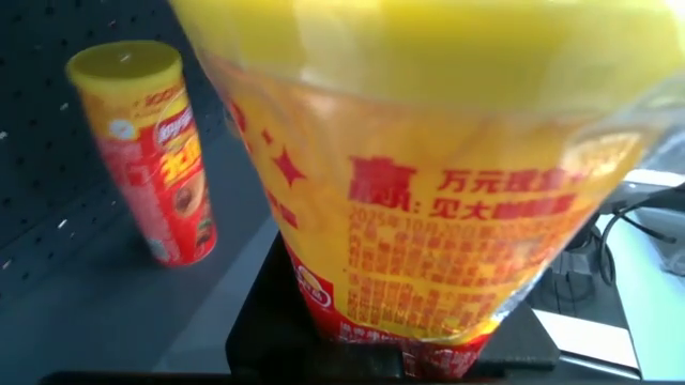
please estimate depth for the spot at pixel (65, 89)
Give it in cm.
26.7
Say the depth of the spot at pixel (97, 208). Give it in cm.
32.4
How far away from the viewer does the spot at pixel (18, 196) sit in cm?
25.5
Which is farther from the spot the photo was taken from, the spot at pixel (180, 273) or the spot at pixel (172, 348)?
spot at pixel (180, 273)
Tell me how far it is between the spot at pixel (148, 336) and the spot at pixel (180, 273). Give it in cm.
6.2
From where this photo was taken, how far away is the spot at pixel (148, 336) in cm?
27.5
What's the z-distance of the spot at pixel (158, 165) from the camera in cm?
25.2
